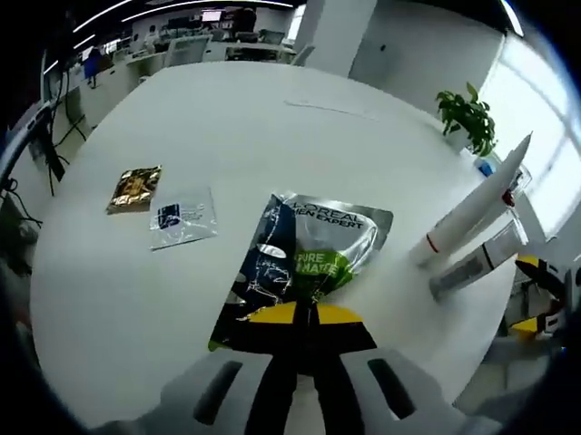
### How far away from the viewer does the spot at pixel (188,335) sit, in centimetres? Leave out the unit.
10.2

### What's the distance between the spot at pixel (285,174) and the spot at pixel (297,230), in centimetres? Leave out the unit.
9.6

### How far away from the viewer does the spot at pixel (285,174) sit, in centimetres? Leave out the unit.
21.7

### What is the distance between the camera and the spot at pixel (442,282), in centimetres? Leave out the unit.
15.2

